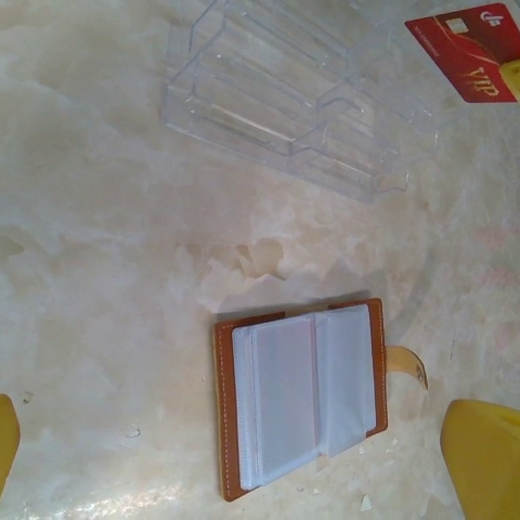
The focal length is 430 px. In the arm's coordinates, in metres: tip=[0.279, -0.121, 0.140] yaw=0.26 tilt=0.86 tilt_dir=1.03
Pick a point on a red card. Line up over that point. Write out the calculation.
Red card: pixel (468, 49)
Going straight down, the gripper lands at: (48, 360)
Gap right in the picture ≈ 0.187 m
Gap up in the picture ≈ 0.172 m
Picture right, in the arm's axes = (cos(yaw), sin(yaw)) = (cos(0.26), sin(0.26)) = (0.966, 0.257)
Picture up, in the arm's axes = (-sin(yaw), cos(yaw)) = (-0.257, 0.966)
Move = gap right × picture right + gap up × picture up = 0.187 × (0.966, 0.257) + 0.172 × (-0.257, 0.966) = (0.136, 0.214) m
New position = tip + move = (0.279, -0.121) + (0.136, 0.214) = (0.415, 0.093) m
Distance to move = √(0.136² + 0.214²) = 0.254 m
Lined up already (within 0.02 m)? 0.254 ≥ 0.02, so no
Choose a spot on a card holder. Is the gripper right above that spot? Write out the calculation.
Card holder: pixel (303, 395)
Going straight down, the gripper lands at: (48, 360)
Gap right in the picture ≈ 0.156 m
Gap up in the picture ≈ -0.032 m
Picture right, in the arm's axes = (cos(yaw), sin(yaw)) = (cos(0.26), sin(0.26)) = (0.966, 0.257)
Picture up, in the arm's axes = (-sin(yaw), cos(yaw)) = (-0.257, 0.966)
Move = gap right × picture right + gap up × picture up = 0.156 × (0.966, 0.257) + (-0.032) × (-0.257, 0.966) = (0.159, 0.009) m
New position = tip + move = (0.279, -0.121) + (0.159, 0.009) = (0.438, -0.112) m
Distance to move = √(0.159² + 0.009²) = 0.159 m
Lined up (within 0.02 m)? 0.159 ≥ 0.02, so no
